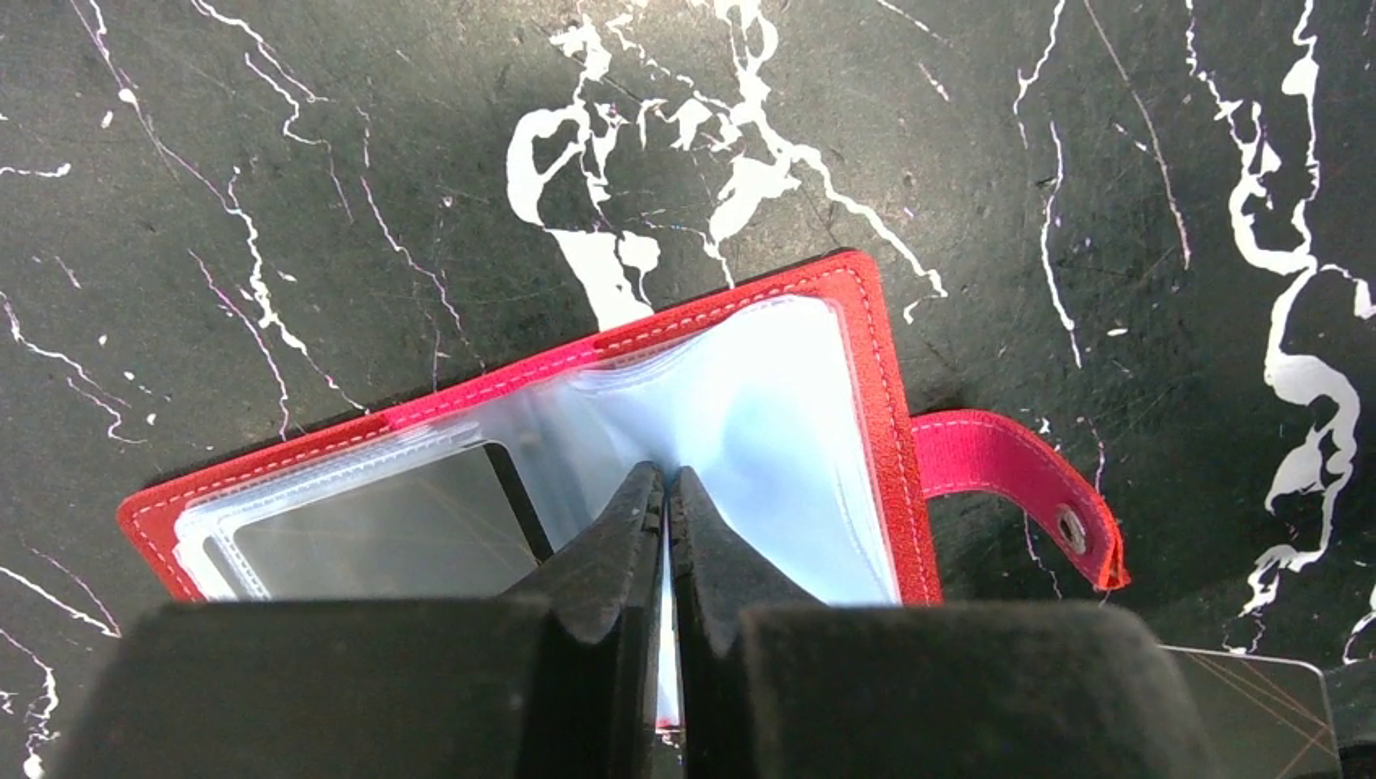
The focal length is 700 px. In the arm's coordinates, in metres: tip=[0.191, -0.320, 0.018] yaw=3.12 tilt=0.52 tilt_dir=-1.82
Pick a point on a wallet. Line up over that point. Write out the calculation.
Wallet: pixel (412, 503)
Going straight down, the gripper lands at: (661, 469)
Offset right in the image ≈ -0.053 m
Offset up in the image ≈ -0.003 m
Image right, in the arm's axes = (cos(yaw), sin(yaw)) = (cos(3.12), sin(3.12)) = (-1.000, 0.022)
Image up, in the arm's axes = (-sin(yaw), cos(yaw)) = (-0.022, -1.000)
Move = offset right * image right + offset up * image up = -0.053 * (-1.000, 0.022) + (-0.003) * (-0.022, -1.000) = (0.053, 0.002) m
Target = tip + move = (0.191, -0.320) + (0.053, 0.002) = (0.244, -0.318) m
Length of the move = sqrt(0.053^2 + 0.002^2) = 0.053 m
Lined up before moving (within 0.02 m)? 0.053 >= 0.02, so no
